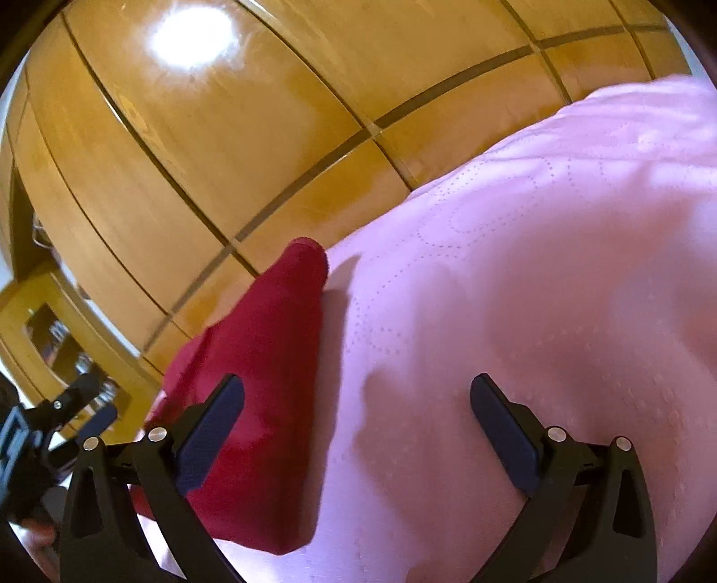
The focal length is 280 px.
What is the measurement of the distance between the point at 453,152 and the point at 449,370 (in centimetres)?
42.3

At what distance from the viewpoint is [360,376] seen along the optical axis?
176 millimetres

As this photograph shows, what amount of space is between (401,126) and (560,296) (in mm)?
407

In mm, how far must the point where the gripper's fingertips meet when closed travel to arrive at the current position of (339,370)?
68

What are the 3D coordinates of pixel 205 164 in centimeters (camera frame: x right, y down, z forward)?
(-31.5, -28.1, 45.8)

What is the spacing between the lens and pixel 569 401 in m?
0.08

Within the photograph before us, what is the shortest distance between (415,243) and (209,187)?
0.47 metres

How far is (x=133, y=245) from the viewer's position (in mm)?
591

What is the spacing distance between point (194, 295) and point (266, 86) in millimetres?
549

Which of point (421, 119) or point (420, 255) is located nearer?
point (420, 255)

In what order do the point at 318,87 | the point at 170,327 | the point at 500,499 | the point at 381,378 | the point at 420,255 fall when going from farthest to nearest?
the point at 170,327, the point at 318,87, the point at 420,255, the point at 381,378, the point at 500,499

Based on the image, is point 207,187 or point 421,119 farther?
point 207,187

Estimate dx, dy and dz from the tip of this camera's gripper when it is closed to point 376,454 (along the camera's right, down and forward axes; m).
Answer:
(0.008, 0.039, -0.008)

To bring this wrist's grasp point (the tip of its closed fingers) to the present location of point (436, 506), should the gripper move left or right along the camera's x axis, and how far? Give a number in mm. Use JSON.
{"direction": "right", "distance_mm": 29}

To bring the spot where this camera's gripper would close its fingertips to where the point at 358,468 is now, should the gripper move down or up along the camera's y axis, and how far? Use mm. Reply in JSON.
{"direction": "down", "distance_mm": 47}

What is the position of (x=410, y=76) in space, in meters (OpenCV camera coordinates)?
(0.087, -0.371, 0.340)

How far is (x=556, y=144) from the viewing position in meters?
0.23

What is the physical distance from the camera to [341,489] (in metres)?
0.12

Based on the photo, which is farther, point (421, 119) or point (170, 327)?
point (170, 327)

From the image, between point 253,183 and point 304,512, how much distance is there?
20.87 inches

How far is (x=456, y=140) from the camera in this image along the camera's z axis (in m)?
0.40

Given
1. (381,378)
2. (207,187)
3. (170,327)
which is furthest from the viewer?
(170,327)

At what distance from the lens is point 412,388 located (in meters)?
0.14

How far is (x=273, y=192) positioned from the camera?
489mm

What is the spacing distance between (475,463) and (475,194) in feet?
0.86

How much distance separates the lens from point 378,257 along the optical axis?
0.31 meters

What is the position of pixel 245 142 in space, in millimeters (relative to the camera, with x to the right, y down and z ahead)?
(-212, -297, 430)
